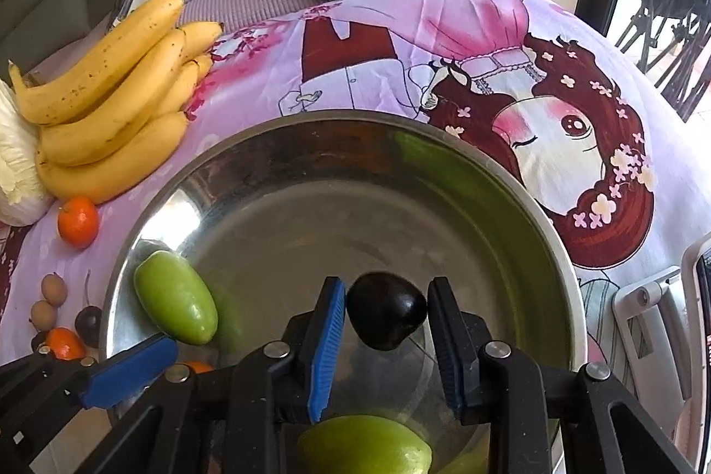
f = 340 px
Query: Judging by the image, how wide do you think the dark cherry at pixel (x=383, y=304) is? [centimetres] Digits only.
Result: 2.8
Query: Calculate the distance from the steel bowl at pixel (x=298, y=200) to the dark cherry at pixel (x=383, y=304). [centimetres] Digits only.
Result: 9.8
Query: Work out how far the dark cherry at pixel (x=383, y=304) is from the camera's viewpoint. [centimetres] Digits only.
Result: 11.4
